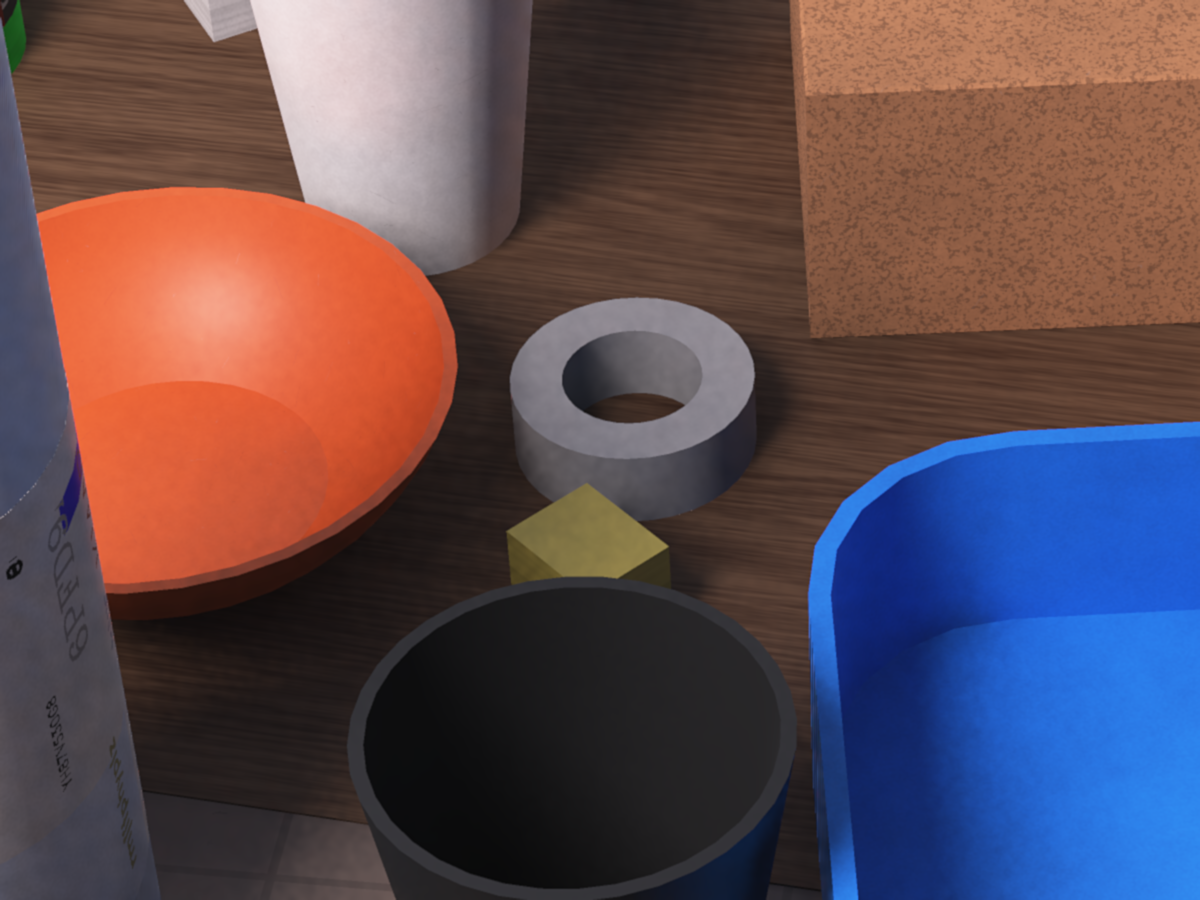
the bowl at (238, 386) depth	96.0 centimeters
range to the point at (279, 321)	96.1 centimeters
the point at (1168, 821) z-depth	84.5 centimeters
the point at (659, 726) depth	80.6 centimeters
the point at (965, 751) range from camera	86.3 centimeters
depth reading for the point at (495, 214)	99.1 centimeters
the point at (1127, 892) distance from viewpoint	83.1 centimeters
